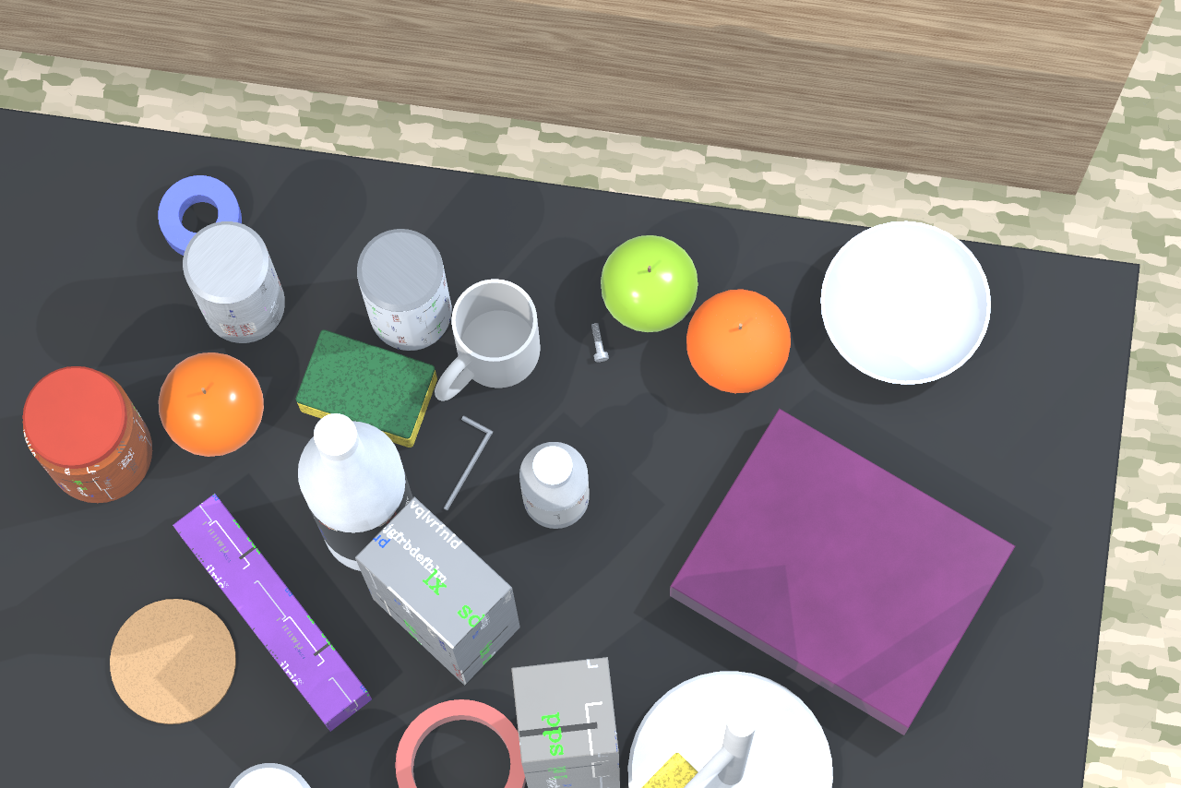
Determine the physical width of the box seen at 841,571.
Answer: Roughly 0.21 m
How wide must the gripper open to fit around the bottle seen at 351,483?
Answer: Roughly 0.08 m
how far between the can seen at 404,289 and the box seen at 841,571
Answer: Roughly 0.40 m
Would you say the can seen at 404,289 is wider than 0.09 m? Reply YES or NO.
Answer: NO
